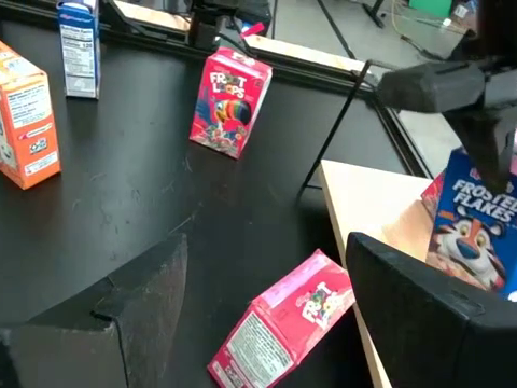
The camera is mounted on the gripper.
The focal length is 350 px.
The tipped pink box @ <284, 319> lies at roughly 20 centimetres from the camera.
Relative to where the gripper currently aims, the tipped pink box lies 1 centimetre right and 8 centimetres down.
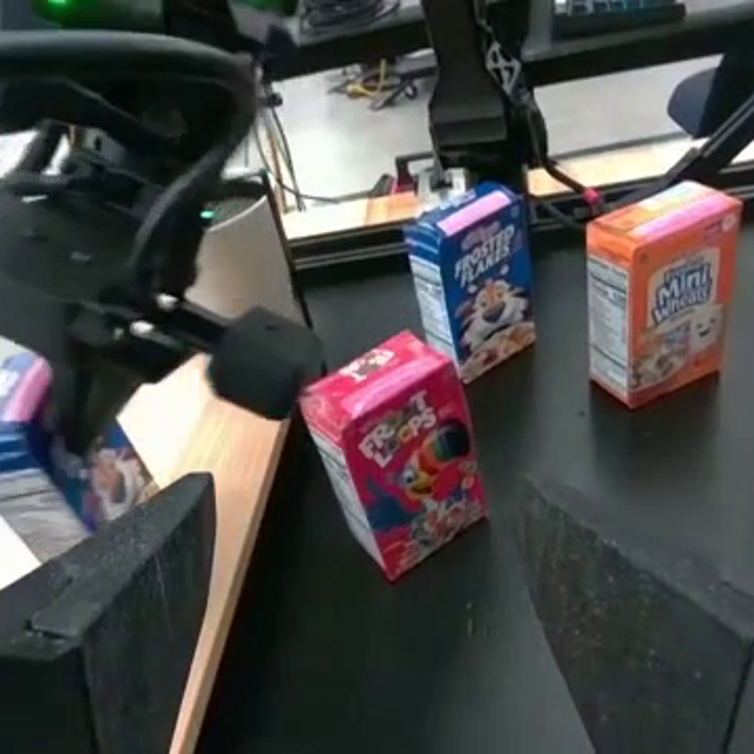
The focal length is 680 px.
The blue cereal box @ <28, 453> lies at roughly 31 centimetres from the camera.
